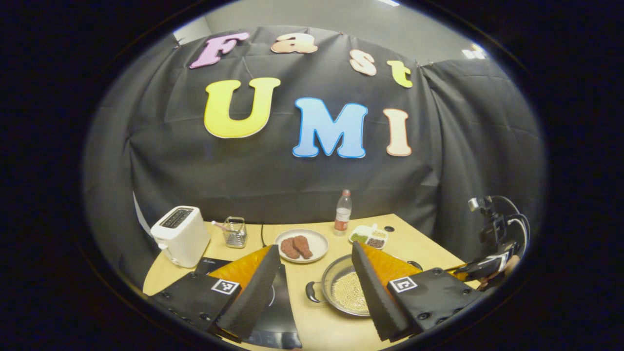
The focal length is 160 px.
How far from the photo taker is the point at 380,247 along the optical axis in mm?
508

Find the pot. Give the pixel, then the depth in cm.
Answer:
(331, 276), 34.8 cm

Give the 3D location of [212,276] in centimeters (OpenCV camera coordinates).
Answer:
(-6.8, 7.8, 6.8)

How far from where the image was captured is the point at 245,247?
0.508 metres

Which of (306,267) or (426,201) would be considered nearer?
(306,267)

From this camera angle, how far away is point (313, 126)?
64.7 cm

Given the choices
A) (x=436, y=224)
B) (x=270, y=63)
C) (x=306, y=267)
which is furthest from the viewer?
(x=436, y=224)

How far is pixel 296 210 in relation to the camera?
729 mm

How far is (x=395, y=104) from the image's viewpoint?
2.337 ft

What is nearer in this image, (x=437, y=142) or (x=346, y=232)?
(x=346, y=232)

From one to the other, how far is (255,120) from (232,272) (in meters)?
0.643

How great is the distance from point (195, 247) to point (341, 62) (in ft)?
3.727

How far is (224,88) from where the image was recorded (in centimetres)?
51.7

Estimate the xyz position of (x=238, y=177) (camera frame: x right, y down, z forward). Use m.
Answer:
(-0.317, 0.004, 0.627)

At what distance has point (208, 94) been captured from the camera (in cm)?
50.1

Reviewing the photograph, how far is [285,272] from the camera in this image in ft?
1.174

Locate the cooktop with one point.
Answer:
[280, 312]

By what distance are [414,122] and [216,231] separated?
1.281 m

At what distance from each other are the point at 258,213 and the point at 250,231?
0.345 ft
